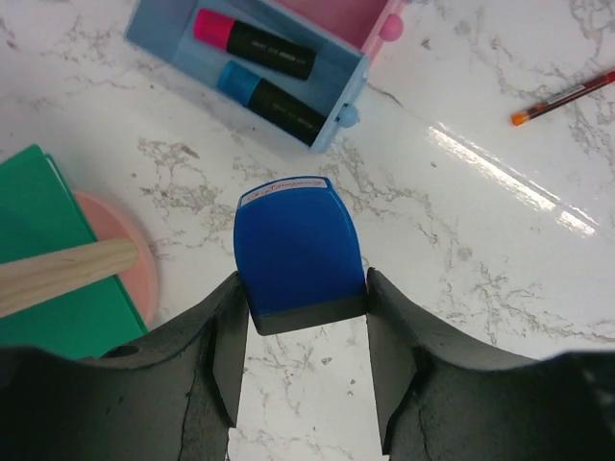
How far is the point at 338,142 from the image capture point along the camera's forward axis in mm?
340

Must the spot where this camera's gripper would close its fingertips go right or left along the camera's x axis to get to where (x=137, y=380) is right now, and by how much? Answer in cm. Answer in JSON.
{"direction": "left", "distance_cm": 2.3}

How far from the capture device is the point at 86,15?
34.5 cm

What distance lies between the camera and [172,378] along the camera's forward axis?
6.3cm

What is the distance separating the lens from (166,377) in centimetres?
6.1

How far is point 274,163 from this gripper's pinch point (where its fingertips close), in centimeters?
21.7

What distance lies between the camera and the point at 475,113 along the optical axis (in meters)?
0.326

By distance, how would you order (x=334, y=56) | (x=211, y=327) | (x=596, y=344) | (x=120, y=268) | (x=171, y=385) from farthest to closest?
(x=596, y=344) > (x=120, y=268) > (x=334, y=56) > (x=211, y=327) > (x=171, y=385)

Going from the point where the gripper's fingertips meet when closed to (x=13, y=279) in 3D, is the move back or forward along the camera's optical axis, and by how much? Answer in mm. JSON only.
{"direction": "forward", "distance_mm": 69}

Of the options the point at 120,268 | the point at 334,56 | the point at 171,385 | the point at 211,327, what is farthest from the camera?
the point at 120,268

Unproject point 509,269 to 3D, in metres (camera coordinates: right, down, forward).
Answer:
(0.179, 0.034, 0.341)

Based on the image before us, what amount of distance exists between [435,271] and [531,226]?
0.093m

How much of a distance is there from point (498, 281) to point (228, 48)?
1.038ft

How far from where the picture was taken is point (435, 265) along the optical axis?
34.7cm

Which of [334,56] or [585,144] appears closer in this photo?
[334,56]

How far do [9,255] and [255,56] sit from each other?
29.2 cm

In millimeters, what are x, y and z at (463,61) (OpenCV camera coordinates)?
(129, -146, 321)

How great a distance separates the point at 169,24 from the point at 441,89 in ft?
0.776

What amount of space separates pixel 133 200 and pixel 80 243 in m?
0.061

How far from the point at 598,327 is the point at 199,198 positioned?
388mm

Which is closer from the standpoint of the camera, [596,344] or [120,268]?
[120,268]

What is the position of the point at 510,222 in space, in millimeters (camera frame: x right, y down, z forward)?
(177, -8, 336)

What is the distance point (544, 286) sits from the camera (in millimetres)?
341

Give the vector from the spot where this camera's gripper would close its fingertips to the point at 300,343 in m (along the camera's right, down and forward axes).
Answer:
(-0.011, 0.091, 0.220)

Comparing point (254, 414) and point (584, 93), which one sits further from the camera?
point (254, 414)

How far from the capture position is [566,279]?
1.109 ft

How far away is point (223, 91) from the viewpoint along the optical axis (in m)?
0.328
